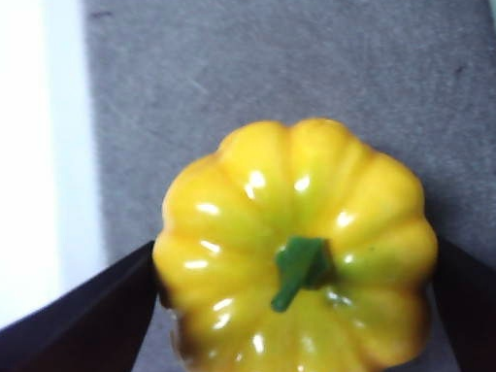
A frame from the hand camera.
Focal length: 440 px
- alignment offset from the gripper's centerline to the yellow pumpkin at column 296, row 249 (m; positive means right and up): 0.00, 0.02
